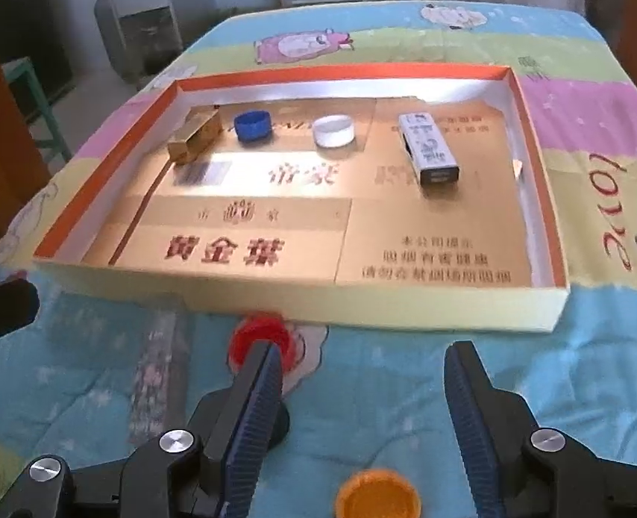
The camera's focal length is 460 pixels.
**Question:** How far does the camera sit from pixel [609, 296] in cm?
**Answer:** 20.3 cm

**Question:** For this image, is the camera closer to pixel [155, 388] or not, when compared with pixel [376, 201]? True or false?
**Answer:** true

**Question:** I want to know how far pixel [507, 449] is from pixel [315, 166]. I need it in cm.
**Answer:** 25.7 cm

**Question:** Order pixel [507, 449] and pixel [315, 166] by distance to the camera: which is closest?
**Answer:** pixel [507, 449]

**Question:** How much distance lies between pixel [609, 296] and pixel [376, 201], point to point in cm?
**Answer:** 14.6 cm

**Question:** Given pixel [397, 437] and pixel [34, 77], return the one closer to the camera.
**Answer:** pixel [397, 437]

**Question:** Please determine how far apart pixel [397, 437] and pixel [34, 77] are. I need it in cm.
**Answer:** 174.8 cm

